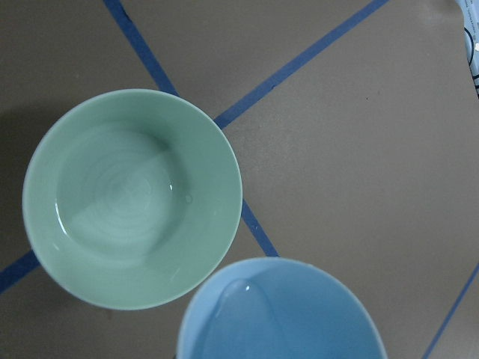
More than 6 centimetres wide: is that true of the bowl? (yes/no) Yes
